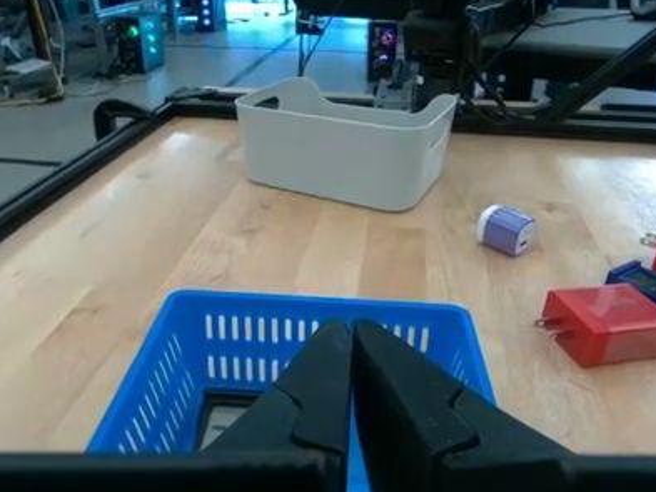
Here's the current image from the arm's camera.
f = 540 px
Check whether the distance from the camera to the surface at (386, 2) exceeds 3000 millimeters.
a: Yes
b: No
b
Can you tell me which is farther away, the surface at (229, 262) or the surface at (486, 332)?
a: the surface at (229, 262)
b: the surface at (486, 332)
a
What is the distance between the camera and the surface at (52, 441)?
a: 464 millimeters
b: 805 millimeters
c: 267 millimeters
c
Check whether the distance from the camera to the surface at (391, 165) is below 1000 millimeters.
a: No
b: Yes
b
